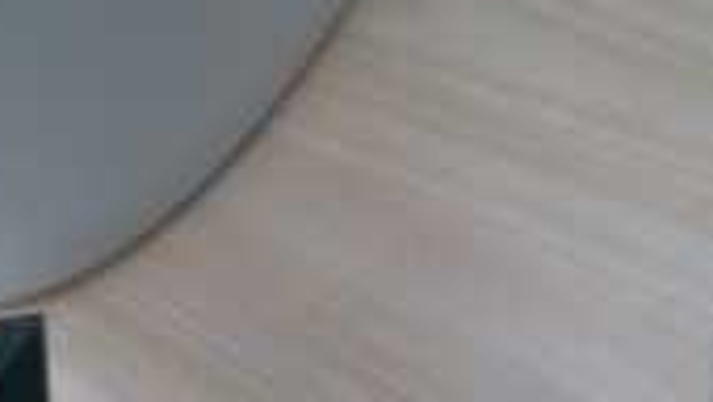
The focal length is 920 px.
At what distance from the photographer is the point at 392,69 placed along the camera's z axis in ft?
0.712

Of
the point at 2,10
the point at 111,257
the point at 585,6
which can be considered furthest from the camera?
the point at 585,6

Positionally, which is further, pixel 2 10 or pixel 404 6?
pixel 404 6

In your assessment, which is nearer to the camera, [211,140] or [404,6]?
[211,140]

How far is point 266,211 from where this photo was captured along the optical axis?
0.635 ft

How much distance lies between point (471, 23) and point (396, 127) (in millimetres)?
37

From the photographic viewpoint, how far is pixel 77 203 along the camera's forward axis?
171 mm

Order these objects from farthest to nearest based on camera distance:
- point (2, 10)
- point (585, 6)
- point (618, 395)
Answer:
point (585, 6) > point (618, 395) > point (2, 10)

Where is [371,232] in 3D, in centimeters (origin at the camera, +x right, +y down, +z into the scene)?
(0.3, 0.7, 18.9)

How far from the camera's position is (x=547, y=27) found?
223mm

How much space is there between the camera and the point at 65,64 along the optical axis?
0.152 m

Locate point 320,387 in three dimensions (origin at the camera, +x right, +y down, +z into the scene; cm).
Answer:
(-0.7, 3.5, 16.8)

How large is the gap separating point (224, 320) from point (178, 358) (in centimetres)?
1.2

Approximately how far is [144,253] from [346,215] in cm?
4.3

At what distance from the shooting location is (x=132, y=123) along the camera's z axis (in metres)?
0.170

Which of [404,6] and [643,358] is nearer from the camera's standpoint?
[643,358]

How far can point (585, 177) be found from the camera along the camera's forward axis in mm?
194

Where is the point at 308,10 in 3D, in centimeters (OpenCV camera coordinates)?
(-1.1, -4.2, 20.9)

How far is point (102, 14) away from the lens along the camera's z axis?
0.153m

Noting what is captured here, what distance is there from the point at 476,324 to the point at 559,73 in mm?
69

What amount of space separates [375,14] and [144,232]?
0.266ft

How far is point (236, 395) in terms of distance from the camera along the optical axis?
6.60 inches

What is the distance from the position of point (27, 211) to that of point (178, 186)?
3.3 cm
